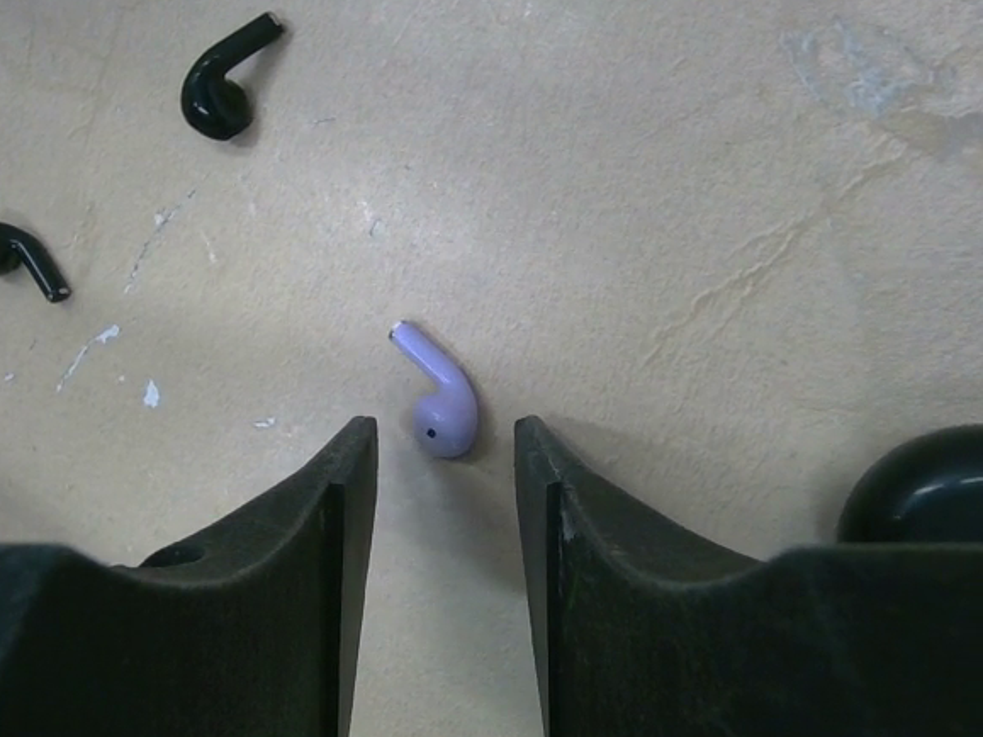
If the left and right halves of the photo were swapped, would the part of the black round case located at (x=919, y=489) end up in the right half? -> no
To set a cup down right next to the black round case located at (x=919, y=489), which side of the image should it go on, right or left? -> right
